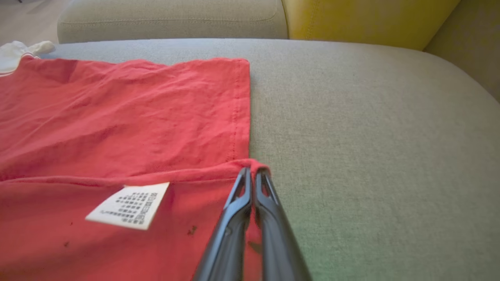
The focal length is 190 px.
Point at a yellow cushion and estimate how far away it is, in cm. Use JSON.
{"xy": [393, 22], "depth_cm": 37.7}
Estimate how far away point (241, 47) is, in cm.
27.5
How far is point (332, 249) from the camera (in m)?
0.135
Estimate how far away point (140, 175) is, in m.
0.149
